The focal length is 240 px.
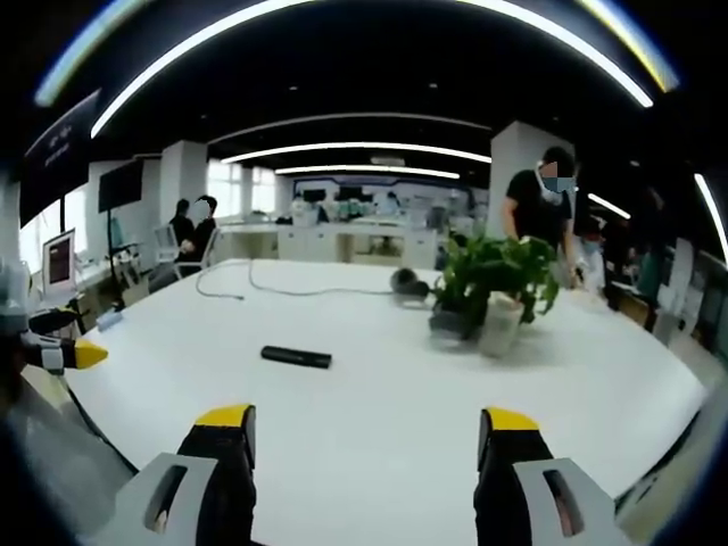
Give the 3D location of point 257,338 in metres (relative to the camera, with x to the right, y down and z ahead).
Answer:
(-0.254, 0.111, 0.524)

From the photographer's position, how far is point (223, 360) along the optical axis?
0.429 metres

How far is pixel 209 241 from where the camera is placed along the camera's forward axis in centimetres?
188.6

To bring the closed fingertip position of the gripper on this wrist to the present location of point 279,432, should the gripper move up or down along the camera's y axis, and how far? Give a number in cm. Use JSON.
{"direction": "down", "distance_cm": 14.7}

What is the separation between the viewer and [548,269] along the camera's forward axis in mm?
486

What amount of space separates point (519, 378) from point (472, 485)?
0.923 ft

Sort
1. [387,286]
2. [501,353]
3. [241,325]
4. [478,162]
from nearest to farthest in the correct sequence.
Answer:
[501,353] < [241,325] < [387,286] < [478,162]

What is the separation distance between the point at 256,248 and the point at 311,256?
1.098 metres

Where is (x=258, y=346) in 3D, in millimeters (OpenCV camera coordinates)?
(-237, 123, 493)

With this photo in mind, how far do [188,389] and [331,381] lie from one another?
0.908 feet

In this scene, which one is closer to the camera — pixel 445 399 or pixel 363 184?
pixel 445 399

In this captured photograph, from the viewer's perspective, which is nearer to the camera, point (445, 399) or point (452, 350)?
point (445, 399)

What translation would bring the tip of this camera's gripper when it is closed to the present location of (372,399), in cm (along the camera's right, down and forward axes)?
(0.2, 12.4, 24.4)

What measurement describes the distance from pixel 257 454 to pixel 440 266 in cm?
291.9

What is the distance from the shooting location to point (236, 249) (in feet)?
9.843

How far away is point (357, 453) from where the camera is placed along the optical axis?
0.269 meters

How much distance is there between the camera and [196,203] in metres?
1.855

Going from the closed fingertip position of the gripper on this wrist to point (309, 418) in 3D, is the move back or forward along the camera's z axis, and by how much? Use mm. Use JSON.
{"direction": "forward", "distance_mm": 196}

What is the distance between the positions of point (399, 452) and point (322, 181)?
5.210 meters

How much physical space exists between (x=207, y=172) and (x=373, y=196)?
3.260 meters

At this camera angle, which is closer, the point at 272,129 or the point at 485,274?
the point at 485,274

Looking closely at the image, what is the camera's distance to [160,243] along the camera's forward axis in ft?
7.481

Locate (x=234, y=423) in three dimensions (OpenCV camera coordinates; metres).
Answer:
(-0.053, 0.054, 0.077)

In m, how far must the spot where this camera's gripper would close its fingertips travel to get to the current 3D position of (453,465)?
0.237

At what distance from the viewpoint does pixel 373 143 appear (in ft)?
13.096

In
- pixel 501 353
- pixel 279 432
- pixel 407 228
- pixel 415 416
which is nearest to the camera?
pixel 279 432

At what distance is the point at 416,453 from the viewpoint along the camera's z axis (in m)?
0.269
